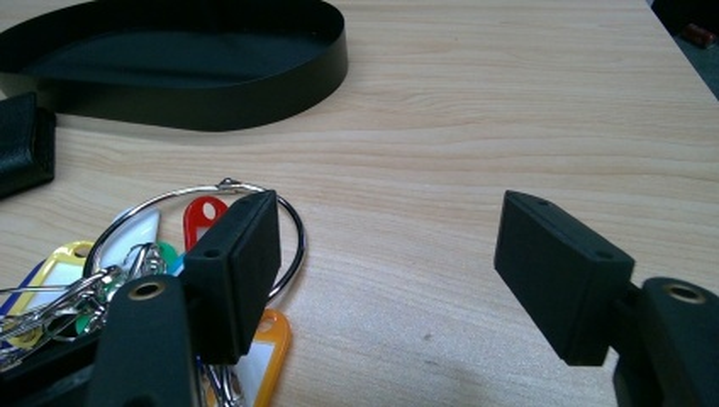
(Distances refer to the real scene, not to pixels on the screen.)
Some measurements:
the point at (292, 178) distance from the point at (170, 146) = 8.7 cm
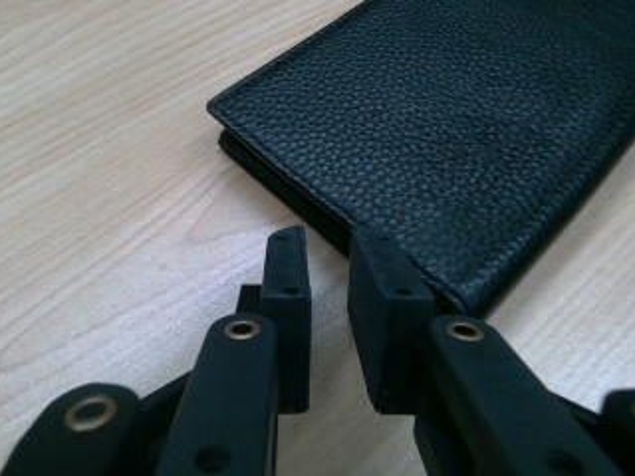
the point at (304, 173) distance from the point at (499, 50) = 8.5 cm
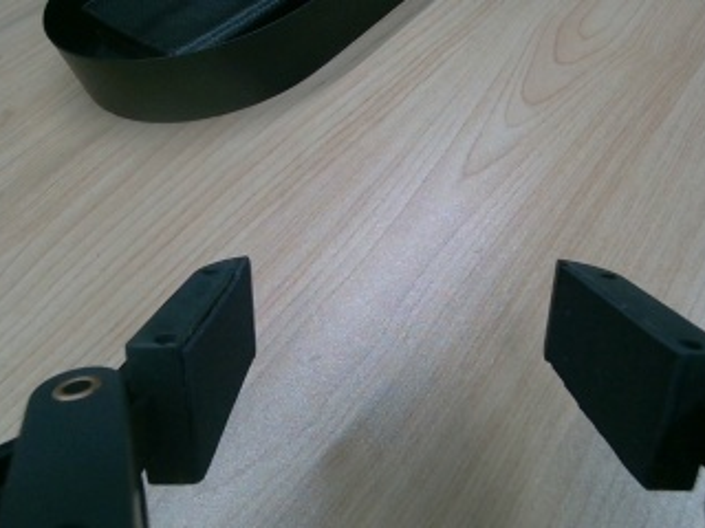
the point at (269, 192) distance from the point at (600, 137) = 12.3 cm
